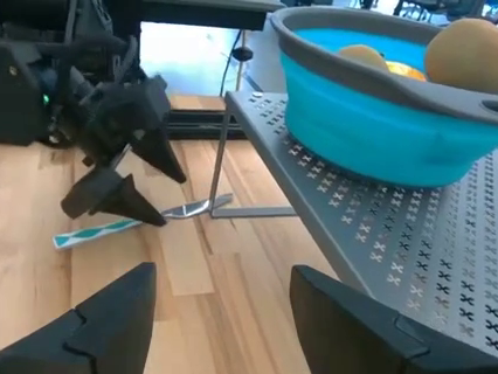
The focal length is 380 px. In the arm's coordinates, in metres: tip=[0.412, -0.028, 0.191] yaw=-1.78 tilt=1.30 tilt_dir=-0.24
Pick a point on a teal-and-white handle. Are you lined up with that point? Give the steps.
Teal-and-white handle: pixel (64, 240)
Going straight down, the gripper lands: below the image
Offset right in the image ≈ -0.130 m
Offset up in the image ≈ 0.226 m
Image right, in the arm's axes = (cos(yaw), sin(yaw)) = (cos(-1.78), sin(-1.78)) = (-0.208, -0.978)
Image up, in the arm's axes = (-sin(yaw), cos(yaw)) = (0.978, -0.208)
Move = offset right * image right + offset up * image up = -0.130 * (-0.208, -0.978) + 0.226 * (0.978, -0.208) = (0.248, 0.080) m
Goal = tip + move = (0.412, -0.028) + (0.248, 0.080) = (0.660, 0.052) m
Length of the move = sqrt(0.248^2 + 0.080^2) = 0.261 m
Lined up (within 0.02 m)? 0.261 >= 0.02, so no
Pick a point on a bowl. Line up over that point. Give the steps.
Bowl: pixel (405, 129)
Going straight down, the gripper lands: below the image
Offset right in the image ≈ 0.109 m
Offset up in the image ≈ 0.127 m
Image right, in the arm's axes = (cos(yaw), sin(yaw)) = (cos(-1.78), sin(-1.78)) = (-0.208, -0.978)
Image up, in the arm's axes = (-sin(yaw), cos(yaw)) = (0.978, -0.208)
Move = offset right * image right + offset up * image up = 0.109 * (-0.208, -0.978) + 0.127 * (0.978, -0.208) = (0.102, -0.133) m
Goal = tip + move = (0.412, -0.028) + (0.102, -0.133) = (0.514, -0.161) m
Length of the move = sqrt(0.102^2 + (-0.133)^2) = 0.168 m
Lined up already (within 0.02 m)? 0.168 >= 0.02, so no
